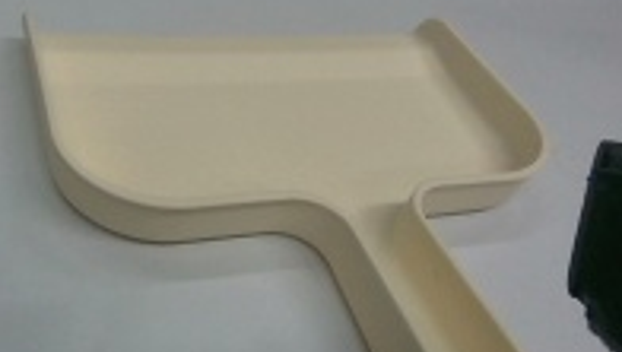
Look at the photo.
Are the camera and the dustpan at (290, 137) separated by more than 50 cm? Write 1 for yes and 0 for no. 0
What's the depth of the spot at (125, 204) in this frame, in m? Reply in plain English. In camera coordinates, the spot at (125, 204) has a depth of 0.180 m.
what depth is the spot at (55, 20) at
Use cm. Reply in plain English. The range from the camera to the spot at (55, 20) is 25.0 cm.
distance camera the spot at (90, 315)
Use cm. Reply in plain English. Looking through the camera, the spot at (90, 315) is about 16.9 cm away.
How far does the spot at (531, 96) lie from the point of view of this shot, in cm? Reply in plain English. The spot at (531, 96) lies at roughly 31.1 cm from the camera.
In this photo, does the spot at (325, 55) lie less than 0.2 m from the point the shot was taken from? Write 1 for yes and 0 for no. 0
